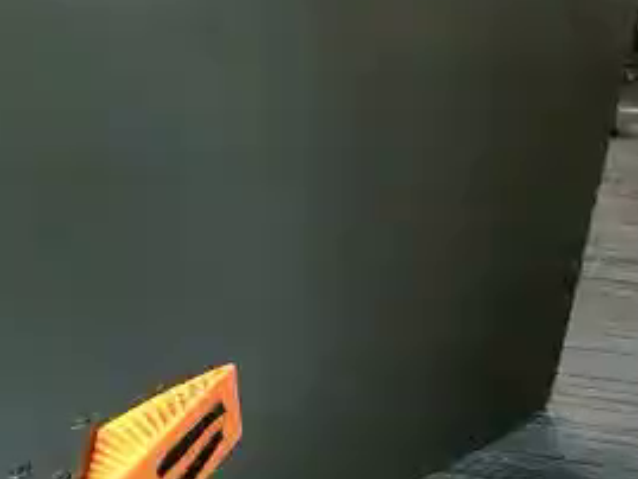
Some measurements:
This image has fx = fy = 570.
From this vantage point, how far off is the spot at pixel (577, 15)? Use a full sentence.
From the viewpoint of this photo, the spot at pixel (577, 15) is 64.7 centimetres away.
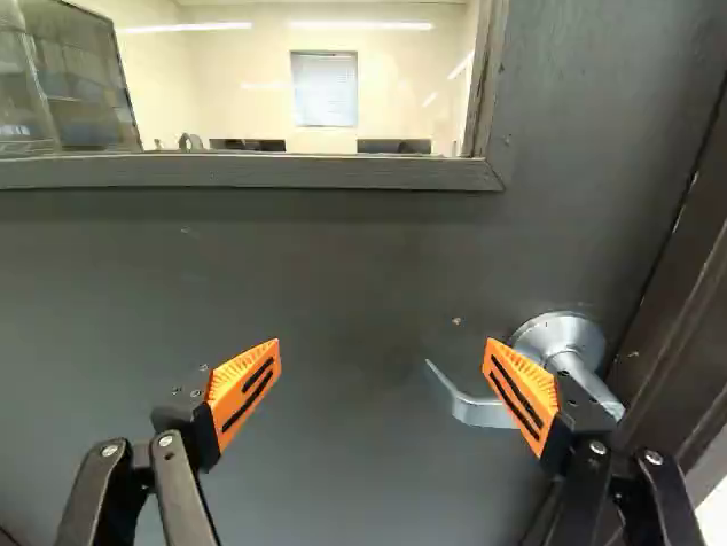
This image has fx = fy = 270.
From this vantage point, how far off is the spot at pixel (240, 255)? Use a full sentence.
From the viewpoint of this photo, the spot at pixel (240, 255) is 23.1 centimetres away.
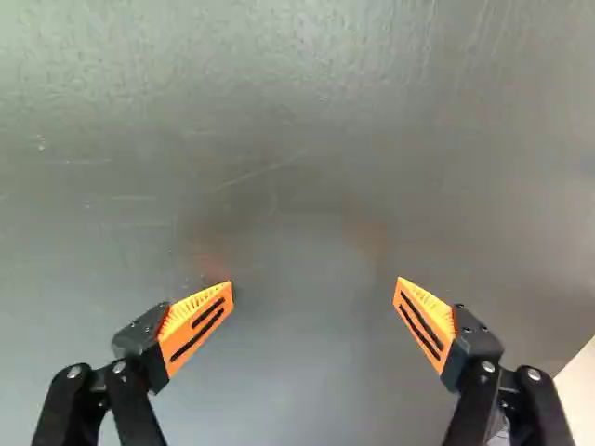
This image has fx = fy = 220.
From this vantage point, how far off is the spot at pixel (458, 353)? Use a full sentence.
From the viewpoint of this photo, the spot at pixel (458, 353) is 11.0 centimetres away.
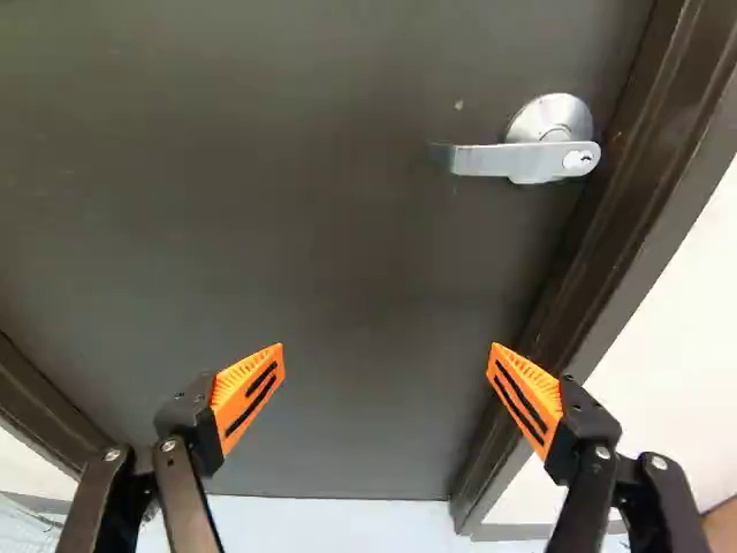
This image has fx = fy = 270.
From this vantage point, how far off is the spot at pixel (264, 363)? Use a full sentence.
From the viewpoint of this photo, the spot at pixel (264, 363) is 16.1 centimetres away.
